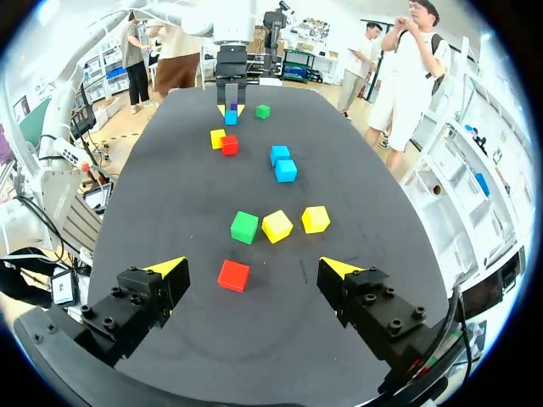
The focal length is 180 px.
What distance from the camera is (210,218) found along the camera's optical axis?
269 millimetres

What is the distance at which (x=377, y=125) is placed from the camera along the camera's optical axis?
1.13 metres

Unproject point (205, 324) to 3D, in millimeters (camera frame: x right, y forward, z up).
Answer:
(-67, 172, -155)

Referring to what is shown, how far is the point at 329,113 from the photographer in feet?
1.88

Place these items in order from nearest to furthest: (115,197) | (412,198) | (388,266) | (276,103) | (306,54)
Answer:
(388,266)
(115,197)
(276,103)
(412,198)
(306,54)

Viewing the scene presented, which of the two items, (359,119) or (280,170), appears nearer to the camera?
(280,170)

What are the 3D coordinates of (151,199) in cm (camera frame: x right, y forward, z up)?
(-19.3, 27.8, -0.3)

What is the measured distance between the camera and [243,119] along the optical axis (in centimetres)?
46.7

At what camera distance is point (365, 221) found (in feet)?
0.95

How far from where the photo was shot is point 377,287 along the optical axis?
0.06m

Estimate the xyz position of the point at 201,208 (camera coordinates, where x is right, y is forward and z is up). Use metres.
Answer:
(-0.094, 0.278, -0.017)

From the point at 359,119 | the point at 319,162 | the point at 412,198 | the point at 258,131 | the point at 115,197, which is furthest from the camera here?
the point at 359,119

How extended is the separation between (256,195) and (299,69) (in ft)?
13.61

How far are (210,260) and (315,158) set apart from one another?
0.30 metres

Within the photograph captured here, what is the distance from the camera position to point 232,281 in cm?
18.5

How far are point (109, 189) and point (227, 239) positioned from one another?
3.212 feet

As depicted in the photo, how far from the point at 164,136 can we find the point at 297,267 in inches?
16.76

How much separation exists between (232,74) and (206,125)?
0.17 metres

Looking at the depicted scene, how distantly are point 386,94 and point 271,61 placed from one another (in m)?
1.76

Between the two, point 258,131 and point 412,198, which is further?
point 412,198

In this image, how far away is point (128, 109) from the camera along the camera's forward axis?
6.856 ft

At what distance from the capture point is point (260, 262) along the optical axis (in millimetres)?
233

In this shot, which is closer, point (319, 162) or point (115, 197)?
point (115, 197)
